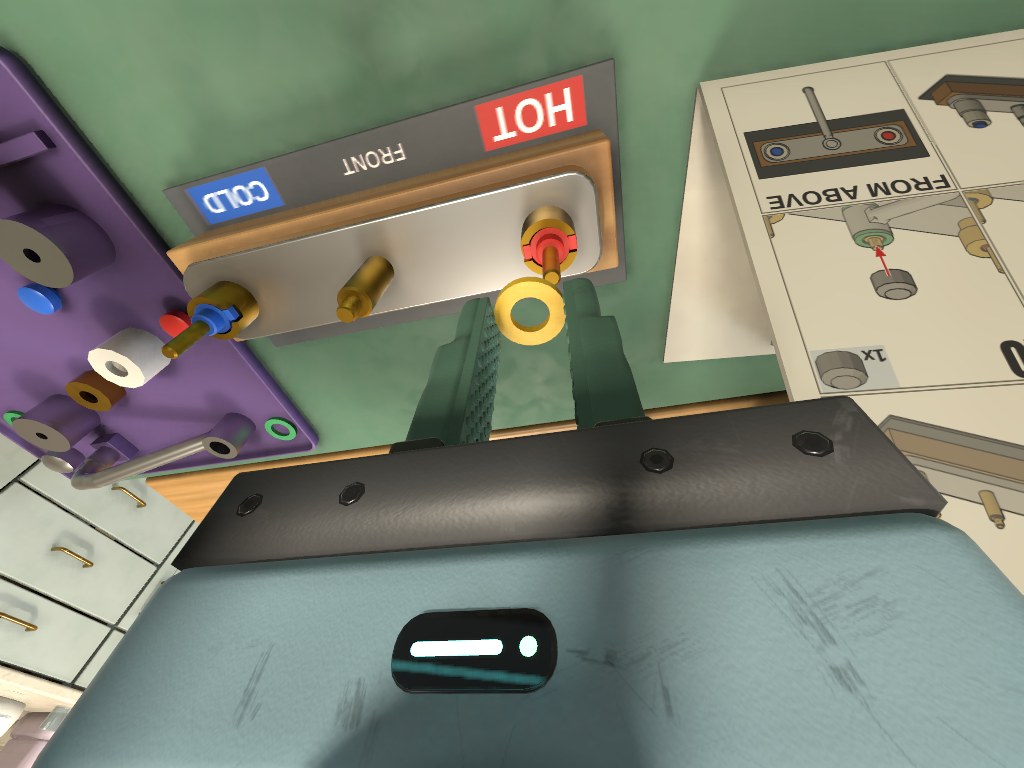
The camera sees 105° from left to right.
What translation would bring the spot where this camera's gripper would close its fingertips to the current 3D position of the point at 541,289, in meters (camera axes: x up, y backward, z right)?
(0.006, 0.009, 0.003)

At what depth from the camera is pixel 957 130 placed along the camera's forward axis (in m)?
0.181

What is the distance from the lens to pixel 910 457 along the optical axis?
0.452ft

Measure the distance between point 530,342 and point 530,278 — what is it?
0.026 meters

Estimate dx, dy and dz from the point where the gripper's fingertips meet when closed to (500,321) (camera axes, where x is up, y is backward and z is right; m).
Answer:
(-0.004, 0.000, -0.011)

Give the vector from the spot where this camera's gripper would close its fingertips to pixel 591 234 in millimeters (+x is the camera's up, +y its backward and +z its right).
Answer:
(54, -65, 36)

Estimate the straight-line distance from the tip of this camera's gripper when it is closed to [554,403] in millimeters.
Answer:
234

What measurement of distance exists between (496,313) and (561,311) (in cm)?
2.4

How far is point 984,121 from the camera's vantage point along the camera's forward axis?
0.181 m

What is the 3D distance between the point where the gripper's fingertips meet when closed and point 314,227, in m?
0.166

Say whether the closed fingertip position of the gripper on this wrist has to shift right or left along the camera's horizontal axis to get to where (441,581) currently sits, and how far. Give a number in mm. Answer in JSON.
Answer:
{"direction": "left", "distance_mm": 16}

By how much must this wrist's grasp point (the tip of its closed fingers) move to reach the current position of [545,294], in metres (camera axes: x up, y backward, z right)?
(0.005, 0.008, 0.005)

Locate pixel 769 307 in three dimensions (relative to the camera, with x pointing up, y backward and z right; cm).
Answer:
(3.2, -16.4, 10.7)

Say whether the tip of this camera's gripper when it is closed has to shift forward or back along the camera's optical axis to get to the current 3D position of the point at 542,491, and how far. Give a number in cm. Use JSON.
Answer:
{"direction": "back", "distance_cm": 9.1}

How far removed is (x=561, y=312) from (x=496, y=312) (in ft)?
0.080

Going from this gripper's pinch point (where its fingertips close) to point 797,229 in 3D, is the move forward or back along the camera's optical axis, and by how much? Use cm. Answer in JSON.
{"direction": "forward", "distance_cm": 2.5}

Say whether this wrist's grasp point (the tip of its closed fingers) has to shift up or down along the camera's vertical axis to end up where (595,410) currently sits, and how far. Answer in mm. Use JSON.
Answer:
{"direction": "down", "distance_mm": 33}

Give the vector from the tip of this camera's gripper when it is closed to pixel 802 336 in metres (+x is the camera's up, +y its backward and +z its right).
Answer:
(-0.008, -0.008, 0.110)

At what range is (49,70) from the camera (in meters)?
0.232

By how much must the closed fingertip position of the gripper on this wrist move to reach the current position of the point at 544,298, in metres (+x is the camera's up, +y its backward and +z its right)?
(0.004, 0.007, 0.005)
